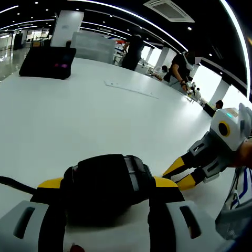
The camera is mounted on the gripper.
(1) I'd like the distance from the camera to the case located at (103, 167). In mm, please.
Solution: Roughly 78 mm from the viewpoint.
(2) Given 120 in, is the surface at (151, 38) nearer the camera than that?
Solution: no
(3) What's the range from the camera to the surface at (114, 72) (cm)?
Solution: That's 69.1 cm.
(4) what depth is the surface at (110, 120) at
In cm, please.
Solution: It's 26.5 cm away.
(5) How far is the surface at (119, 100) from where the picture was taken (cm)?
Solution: It's about 36.3 cm away.
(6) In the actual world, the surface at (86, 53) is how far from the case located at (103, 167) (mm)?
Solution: Around 1061 mm, point to point.
